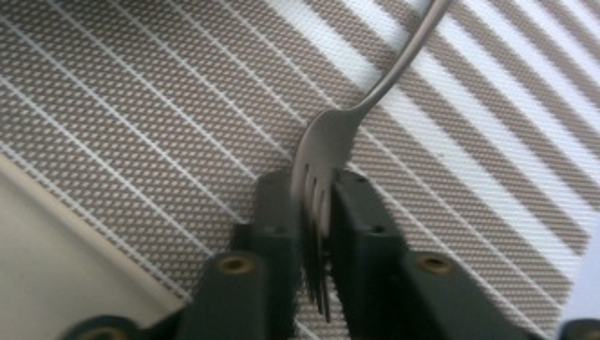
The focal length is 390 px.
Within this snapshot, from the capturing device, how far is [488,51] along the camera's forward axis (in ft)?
0.546

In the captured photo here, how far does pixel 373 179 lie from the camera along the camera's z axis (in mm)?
132

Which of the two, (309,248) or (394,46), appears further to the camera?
(394,46)

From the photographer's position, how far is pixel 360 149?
132 mm

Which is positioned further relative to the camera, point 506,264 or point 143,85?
point 506,264

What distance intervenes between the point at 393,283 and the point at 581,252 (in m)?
0.127

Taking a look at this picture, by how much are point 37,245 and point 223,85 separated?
0.066 meters

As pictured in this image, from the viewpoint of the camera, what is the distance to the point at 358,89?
0.138 m

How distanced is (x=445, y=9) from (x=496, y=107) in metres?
0.044

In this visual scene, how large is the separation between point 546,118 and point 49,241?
18.5 centimetres

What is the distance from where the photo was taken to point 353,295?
0.249ft

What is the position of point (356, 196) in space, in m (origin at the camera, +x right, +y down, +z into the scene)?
(0.012, 0.006, 0.088)

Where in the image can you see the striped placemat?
[163,134]

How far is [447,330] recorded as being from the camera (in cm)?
5.5

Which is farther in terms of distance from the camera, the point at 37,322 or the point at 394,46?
the point at 394,46

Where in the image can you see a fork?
[324,169]

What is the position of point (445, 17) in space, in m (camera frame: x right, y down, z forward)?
(0.058, -0.061, 0.161)

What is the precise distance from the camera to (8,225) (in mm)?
87

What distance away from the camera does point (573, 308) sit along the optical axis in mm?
152
